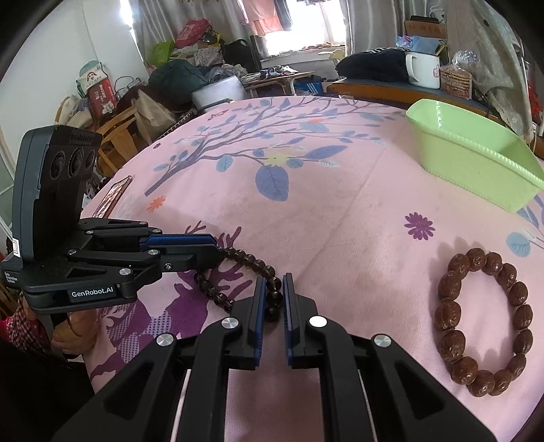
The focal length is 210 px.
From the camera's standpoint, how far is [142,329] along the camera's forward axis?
0.129 meters

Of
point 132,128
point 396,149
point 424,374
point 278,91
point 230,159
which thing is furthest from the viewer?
point 278,91

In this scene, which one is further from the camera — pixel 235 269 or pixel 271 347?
pixel 235 269

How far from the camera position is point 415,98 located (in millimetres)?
285

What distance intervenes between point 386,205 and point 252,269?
0.377ft

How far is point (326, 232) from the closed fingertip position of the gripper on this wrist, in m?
0.054

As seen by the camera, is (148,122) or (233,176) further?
(148,122)

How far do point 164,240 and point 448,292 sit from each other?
184 mm

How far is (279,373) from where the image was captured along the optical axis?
92 mm

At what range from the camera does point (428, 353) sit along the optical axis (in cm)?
7.2

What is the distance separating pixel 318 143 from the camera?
9.62 inches

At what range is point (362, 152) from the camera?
209 mm

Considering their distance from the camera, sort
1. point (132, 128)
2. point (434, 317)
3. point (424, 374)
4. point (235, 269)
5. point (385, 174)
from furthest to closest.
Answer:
point (132, 128) > point (385, 174) > point (235, 269) > point (434, 317) > point (424, 374)

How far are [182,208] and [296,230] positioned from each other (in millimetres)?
140

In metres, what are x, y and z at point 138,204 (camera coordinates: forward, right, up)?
(0.269, -0.207, 0.042)

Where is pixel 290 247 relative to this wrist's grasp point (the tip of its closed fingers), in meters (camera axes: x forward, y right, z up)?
(0.017, 0.010, 0.025)

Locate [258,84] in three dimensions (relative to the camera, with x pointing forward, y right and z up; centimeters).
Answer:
(148.3, -13.3, 128.1)

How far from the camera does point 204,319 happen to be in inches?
4.92

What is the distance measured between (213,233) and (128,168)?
1.536ft

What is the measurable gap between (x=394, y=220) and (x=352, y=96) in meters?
0.398

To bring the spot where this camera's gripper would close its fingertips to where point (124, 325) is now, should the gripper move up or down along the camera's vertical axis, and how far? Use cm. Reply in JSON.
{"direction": "down", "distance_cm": 4.6}

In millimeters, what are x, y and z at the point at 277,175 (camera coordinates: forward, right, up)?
(213, 4, 59)

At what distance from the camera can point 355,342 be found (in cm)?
7.0

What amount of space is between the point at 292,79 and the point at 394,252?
1.722 m

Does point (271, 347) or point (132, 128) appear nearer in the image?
point (271, 347)

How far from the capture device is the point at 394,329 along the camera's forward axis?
3.50 inches

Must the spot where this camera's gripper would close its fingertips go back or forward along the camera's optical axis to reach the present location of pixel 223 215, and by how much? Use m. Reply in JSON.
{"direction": "forward", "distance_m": 0.062}
